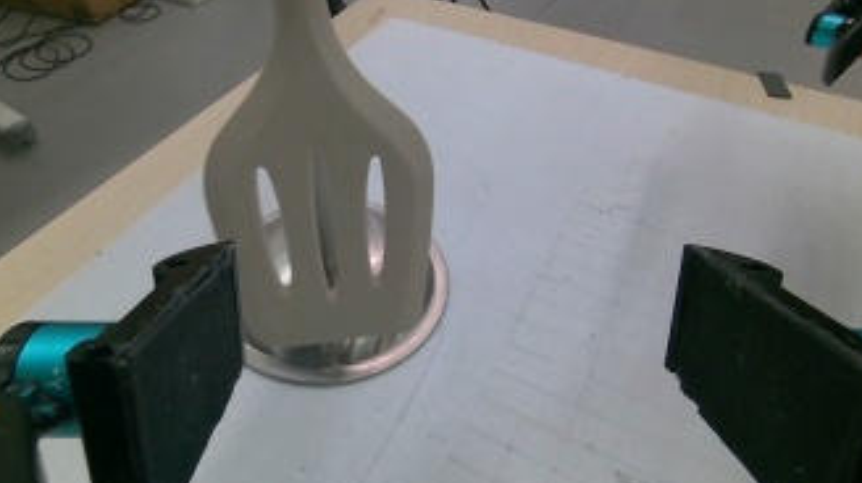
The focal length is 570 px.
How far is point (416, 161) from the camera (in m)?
0.224
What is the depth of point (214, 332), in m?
0.085
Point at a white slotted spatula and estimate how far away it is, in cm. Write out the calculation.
Position in the image: (308, 132)
Edge pixels: (216, 140), (424, 140)
Size in pixels = 424 - 216 = 208 px
Actual size ~ 7.9 cm
Distance from the camera = focal length * actual size / size in pixels = 570 * 7.9 / 208 = 21.6 cm
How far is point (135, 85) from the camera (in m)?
1.657
